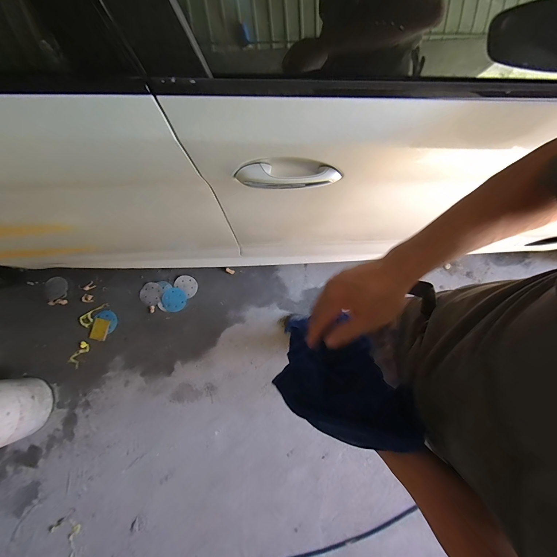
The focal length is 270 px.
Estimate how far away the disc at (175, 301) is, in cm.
141.0
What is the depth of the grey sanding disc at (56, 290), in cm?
146.2
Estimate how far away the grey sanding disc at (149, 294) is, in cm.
143.4
